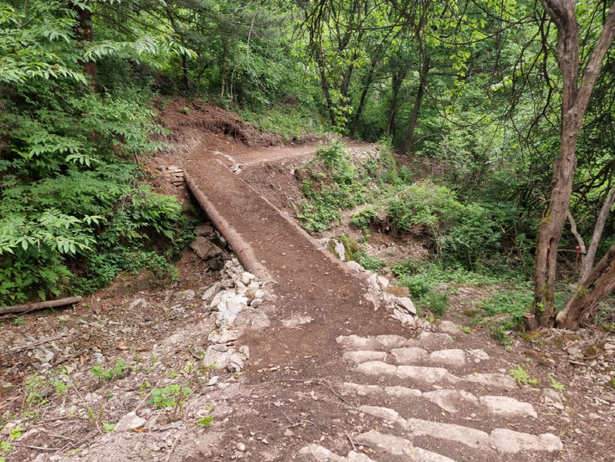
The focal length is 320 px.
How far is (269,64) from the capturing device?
40.1 feet

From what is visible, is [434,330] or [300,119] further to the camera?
[300,119]

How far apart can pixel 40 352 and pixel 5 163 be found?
282cm

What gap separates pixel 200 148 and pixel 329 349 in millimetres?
8319

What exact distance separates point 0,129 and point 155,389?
4.51m

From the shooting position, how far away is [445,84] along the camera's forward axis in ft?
54.2

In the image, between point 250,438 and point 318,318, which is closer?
point 250,438

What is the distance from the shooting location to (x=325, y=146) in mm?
13359

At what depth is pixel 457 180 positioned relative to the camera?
14.1 metres

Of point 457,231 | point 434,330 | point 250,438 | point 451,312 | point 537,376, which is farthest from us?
point 457,231

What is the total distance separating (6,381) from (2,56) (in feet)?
13.1

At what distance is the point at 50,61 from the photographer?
4.74m

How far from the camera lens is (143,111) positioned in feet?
20.8

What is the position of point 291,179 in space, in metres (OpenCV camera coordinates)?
(-0.54, -1.71, 10.62)

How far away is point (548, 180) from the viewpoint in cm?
739

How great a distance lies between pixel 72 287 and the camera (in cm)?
532

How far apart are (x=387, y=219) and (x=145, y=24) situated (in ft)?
29.2

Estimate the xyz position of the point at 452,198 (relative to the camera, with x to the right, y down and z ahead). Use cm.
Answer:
(516, -115, 1142)

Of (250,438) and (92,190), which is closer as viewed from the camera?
(250,438)

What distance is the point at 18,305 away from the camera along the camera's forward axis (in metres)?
4.56

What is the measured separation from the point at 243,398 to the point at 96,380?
1.88m

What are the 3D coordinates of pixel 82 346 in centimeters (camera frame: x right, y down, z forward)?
(-320, 163, 456)

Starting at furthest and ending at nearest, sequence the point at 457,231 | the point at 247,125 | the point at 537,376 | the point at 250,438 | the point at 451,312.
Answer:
the point at 247,125
the point at 457,231
the point at 451,312
the point at 537,376
the point at 250,438
